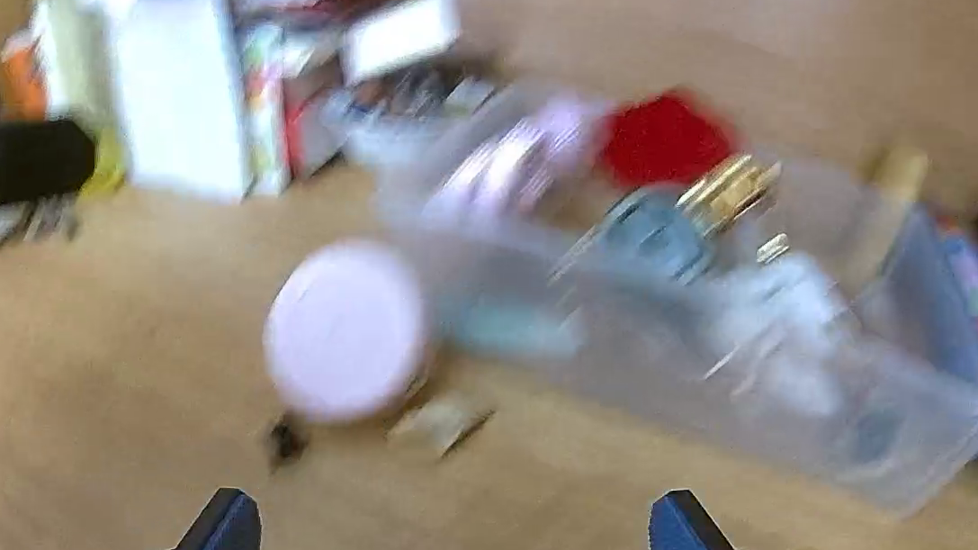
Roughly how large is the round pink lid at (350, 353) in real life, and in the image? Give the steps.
Physical size ≈ 6.3 cm
Endpoints: (329, 245), (364, 418)
Apparent size = √((364 - 329)² + (418 - 245)²) = 177 px
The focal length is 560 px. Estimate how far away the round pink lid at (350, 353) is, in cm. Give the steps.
Depth = focal length · physical size / apparent size = 560 · 6.3 / 177 = 19.9 cm
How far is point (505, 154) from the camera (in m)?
0.183
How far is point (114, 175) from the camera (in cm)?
35.6
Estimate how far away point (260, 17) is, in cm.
26.8
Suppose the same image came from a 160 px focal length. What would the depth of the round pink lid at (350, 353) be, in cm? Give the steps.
Depth = focal length · physical size / apparent size = 160 · 6.3 / 177 = 5.7 cm
